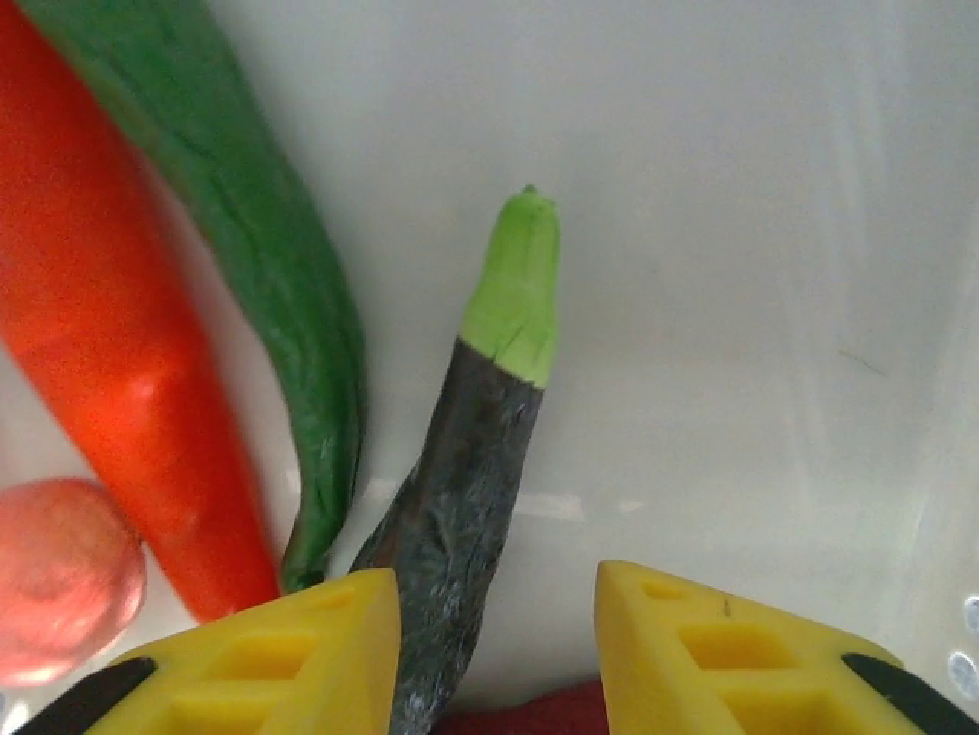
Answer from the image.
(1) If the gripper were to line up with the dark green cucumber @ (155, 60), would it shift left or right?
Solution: left
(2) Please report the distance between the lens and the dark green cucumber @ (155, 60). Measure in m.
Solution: 0.102
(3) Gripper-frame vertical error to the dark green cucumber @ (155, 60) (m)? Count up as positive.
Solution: 0.076
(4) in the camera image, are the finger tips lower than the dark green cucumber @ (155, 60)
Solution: yes
